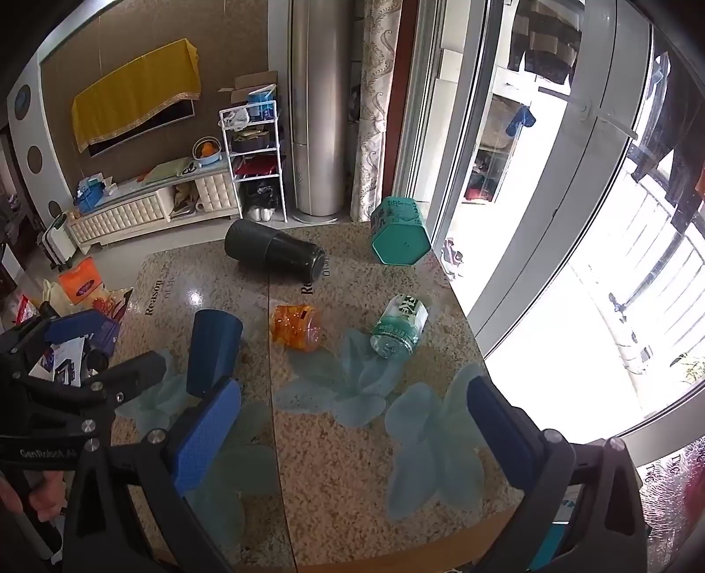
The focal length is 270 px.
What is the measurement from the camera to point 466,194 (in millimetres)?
1783

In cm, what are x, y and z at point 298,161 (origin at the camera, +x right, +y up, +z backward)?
(-35.9, 87.0, -151.6)

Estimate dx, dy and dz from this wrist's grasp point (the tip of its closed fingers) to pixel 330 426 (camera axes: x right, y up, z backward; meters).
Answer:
(-0.034, -0.130, -0.200)

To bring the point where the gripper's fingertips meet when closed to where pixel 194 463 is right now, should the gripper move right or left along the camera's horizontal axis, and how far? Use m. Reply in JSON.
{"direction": "left", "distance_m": 0.054}

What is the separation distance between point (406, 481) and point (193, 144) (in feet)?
7.321

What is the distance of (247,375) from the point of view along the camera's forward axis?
0.364m

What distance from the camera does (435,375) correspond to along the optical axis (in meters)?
0.381

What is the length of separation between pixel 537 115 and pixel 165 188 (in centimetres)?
256.7

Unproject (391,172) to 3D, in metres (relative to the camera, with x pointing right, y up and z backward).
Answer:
(0.227, 0.807, -1.572)

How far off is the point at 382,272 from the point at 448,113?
1403 millimetres

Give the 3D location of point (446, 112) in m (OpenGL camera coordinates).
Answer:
(0.542, 1.115, -1.256)

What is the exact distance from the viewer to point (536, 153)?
4.538ft

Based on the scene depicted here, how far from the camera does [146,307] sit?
0.420 metres

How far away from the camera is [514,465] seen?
66mm

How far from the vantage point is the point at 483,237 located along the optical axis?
1797 mm

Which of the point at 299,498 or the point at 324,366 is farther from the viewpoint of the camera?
the point at 324,366

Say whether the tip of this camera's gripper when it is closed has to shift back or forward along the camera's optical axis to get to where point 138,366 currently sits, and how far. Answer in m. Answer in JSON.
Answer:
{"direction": "back", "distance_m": 0.028}

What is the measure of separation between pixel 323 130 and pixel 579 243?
1404 millimetres

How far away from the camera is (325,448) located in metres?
0.310

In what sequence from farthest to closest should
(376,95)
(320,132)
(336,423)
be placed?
(320,132), (376,95), (336,423)

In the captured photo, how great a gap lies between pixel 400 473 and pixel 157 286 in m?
0.556

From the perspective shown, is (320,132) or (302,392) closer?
(302,392)

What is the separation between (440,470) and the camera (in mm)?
294

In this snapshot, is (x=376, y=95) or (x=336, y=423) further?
(x=376, y=95)

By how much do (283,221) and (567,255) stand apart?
1705 millimetres

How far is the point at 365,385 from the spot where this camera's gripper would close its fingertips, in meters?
0.253

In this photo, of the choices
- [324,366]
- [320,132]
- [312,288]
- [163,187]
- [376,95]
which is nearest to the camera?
[324,366]
